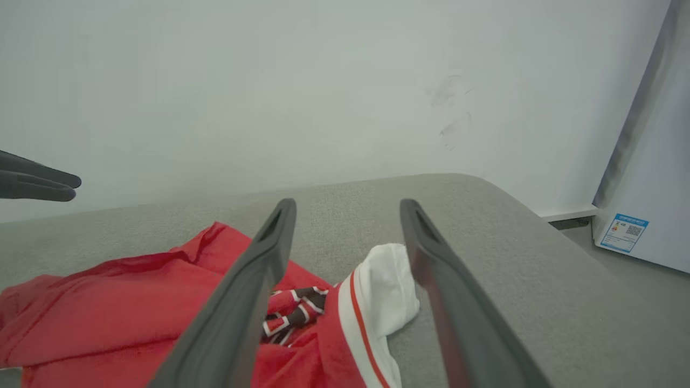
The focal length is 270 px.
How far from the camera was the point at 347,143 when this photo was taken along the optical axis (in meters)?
0.63

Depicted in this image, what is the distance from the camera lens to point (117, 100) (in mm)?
529

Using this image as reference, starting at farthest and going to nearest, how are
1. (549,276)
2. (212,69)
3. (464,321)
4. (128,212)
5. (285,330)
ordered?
(212,69) > (128,212) > (549,276) > (285,330) > (464,321)

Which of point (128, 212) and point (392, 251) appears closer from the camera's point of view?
point (392, 251)

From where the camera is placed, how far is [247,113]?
0.57 metres

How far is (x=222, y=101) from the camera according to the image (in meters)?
0.56

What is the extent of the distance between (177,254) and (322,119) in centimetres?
41.9

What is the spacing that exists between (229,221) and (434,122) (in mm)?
506

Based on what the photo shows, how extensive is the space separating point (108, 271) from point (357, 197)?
301 millimetres

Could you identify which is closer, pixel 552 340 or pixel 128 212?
pixel 552 340

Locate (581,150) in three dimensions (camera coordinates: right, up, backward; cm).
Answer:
(67.3, 11.2, -71.8)

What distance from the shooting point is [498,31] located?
0.55m

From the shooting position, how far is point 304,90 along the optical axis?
1.851ft

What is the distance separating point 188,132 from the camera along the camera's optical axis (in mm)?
575

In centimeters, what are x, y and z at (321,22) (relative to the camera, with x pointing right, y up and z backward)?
(-4.3, 33.0, -51.2)

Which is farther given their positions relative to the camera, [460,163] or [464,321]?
[460,163]

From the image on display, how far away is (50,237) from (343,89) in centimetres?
55.8

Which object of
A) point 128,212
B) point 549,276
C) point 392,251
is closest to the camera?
point 392,251

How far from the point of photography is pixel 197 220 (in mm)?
375

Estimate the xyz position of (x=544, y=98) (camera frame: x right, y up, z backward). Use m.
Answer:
(0.496, 0.228, -0.633)

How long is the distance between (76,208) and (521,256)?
3.023ft

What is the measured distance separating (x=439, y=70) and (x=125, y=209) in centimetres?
66.9

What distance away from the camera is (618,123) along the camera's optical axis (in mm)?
690
